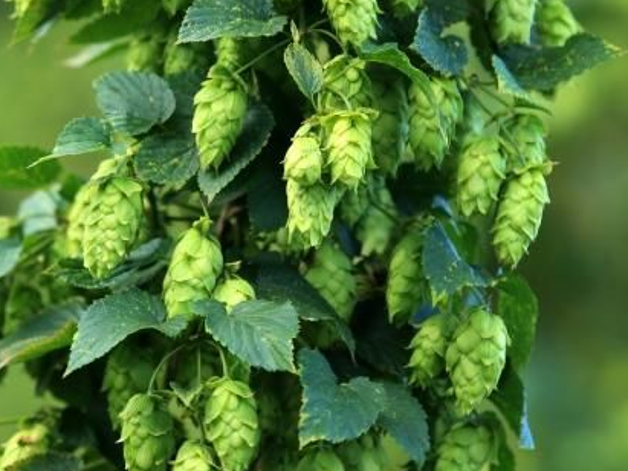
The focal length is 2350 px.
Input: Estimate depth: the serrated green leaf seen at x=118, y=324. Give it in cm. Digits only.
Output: 85
